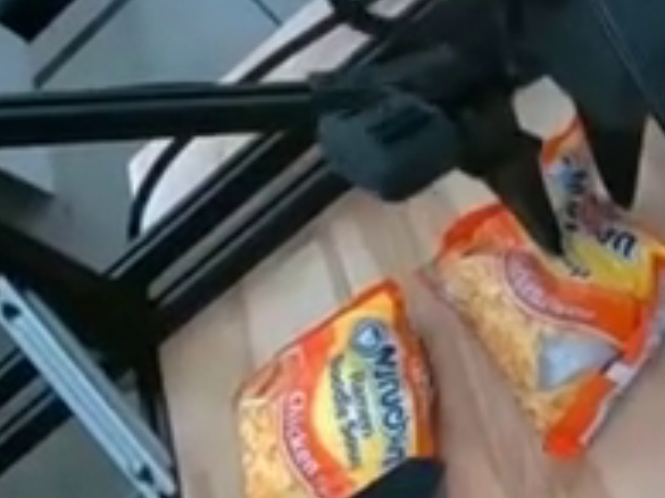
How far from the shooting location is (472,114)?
410 mm

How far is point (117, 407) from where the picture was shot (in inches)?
25.59

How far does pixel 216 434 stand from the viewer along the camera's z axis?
2.092ft

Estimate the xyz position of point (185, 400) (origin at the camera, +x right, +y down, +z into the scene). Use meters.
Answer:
(-0.082, 0.090, 0.672)

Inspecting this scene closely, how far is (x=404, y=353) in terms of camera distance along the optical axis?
0.54 meters

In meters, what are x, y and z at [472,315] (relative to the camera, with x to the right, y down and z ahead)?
(0.064, 0.030, 0.493)

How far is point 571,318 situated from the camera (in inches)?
17.62

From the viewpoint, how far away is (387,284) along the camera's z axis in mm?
559

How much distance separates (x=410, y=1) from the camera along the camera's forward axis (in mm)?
683

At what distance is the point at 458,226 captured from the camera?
51.3 cm

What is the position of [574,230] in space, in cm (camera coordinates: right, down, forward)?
(10.3, -0.8, 45.8)

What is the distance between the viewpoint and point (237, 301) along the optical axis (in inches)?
26.84

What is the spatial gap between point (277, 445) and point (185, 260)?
0.20m
